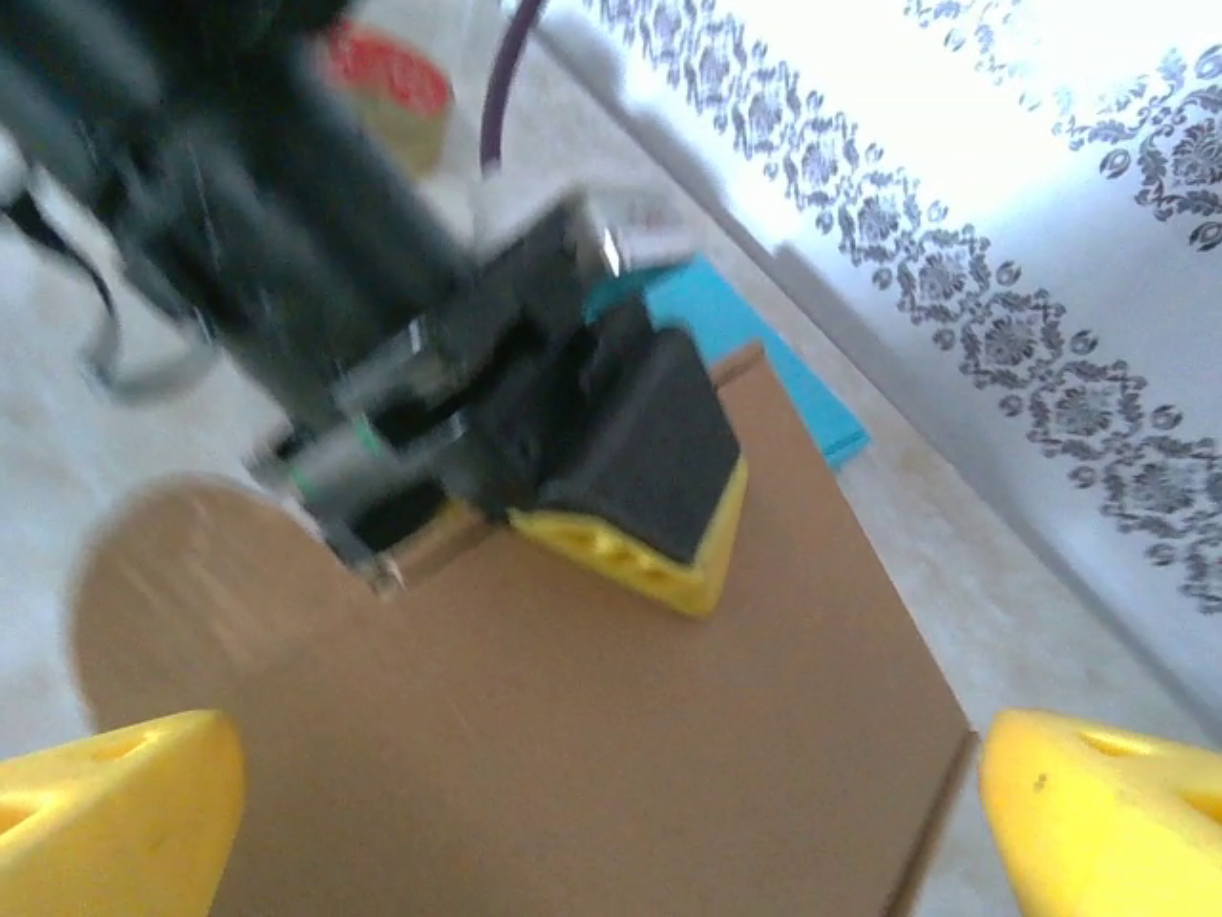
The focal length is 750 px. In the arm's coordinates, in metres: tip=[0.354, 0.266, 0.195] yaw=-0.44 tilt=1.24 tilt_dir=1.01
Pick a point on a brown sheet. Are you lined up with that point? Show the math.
Brown sheet: pixel (631, 746)
Going straight down, the gripper lands at: (501, 887)
Error right in the image ≈ 0.026 m
Error up in the image ≈ 0.031 m
Image right, in the arm's axes = (cos(yaw), sin(yaw)) = (cos(-0.44), sin(-0.44)) = (0.905, -0.426)
Image up, in the arm's axes = (-sin(yaw), cos(yaw)) = (0.426, 0.905)
Move = error right × image right + error up × image up = 0.026 × (0.905, -0.426) + 0.031 × (0.426, 0.905) = (0.037, 0.017) m
Target = tip + move = (0.354, 0.266) + (0.037, 0.017) = (0.391, 0.283) m
Length of the move = √(0.037² + 0.017²) = 0.041 m
Lined up (within 0.02 m)? 0.041 ≥ 0.02, so no
